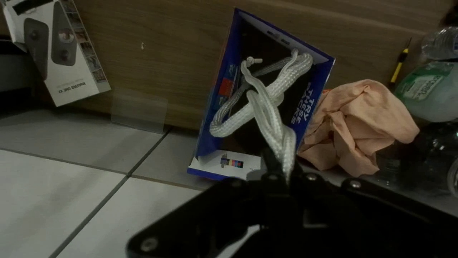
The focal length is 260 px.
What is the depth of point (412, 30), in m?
0.593
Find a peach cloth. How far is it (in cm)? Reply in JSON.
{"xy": [357, 125], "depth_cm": 55.7}
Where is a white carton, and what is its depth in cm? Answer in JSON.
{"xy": [62, 57], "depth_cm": 57.0}
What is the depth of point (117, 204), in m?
0.366
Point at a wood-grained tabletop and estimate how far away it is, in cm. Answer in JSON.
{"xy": [153, 32], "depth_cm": 60.7}
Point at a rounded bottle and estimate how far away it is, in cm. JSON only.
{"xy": [425, 89], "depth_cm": 52.9}
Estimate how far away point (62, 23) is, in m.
0.553
